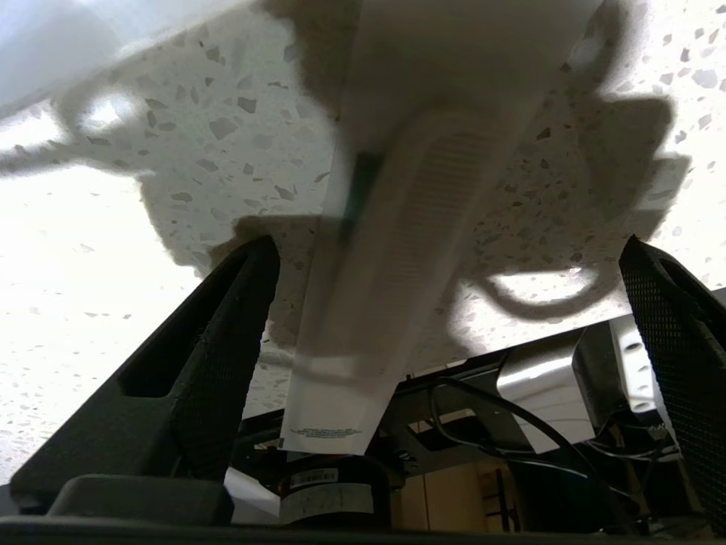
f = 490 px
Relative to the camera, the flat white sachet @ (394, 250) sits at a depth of 132 mm.
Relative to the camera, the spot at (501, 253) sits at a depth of 139 mm.
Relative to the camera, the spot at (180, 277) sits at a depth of 143 mm.
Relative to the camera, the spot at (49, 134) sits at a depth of 110 mm.
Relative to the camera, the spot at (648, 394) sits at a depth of 347 mm.
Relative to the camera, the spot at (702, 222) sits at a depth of 133 mm.
